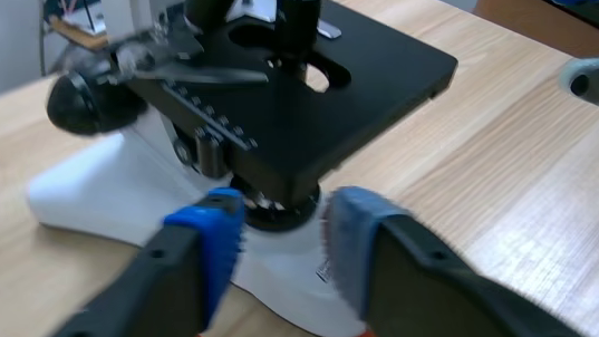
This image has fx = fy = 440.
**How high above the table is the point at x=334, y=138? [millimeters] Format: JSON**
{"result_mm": 183}

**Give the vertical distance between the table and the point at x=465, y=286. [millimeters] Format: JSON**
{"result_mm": 232}

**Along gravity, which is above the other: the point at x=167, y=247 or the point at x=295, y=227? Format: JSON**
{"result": "point at x=167, y=247"}

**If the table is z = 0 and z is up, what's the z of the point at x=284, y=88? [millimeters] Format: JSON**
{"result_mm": 184}

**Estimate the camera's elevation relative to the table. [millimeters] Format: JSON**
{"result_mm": 309}

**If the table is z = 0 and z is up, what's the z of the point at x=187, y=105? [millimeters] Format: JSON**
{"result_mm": 184}

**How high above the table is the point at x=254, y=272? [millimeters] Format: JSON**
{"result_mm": 45}

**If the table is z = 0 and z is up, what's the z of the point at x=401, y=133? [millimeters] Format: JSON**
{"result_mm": 0}

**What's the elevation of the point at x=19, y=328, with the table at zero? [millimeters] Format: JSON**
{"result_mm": 0}

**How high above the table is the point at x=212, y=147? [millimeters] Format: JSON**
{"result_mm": 181}

